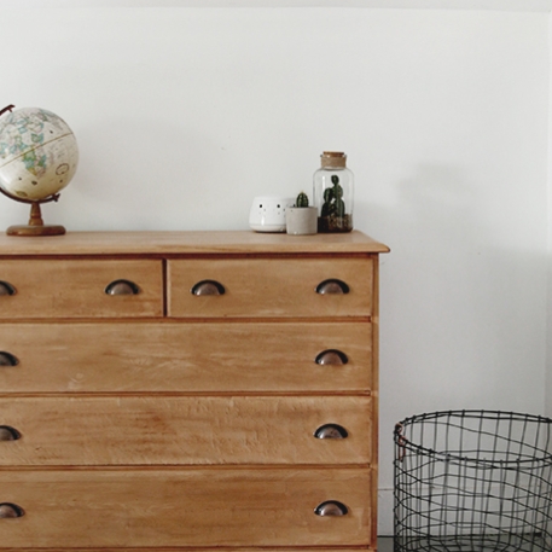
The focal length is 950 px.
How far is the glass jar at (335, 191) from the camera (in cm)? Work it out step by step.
Opposite edges: (333, 151), (333, 232)
Physical size ≈ 23.4 cm
Size in the image = 232 − 151 = 81 px
Distance from the camera = focal length × physical size ÷ size in the image = 950 × 23.4 ÷ 81 = 274.4 cm
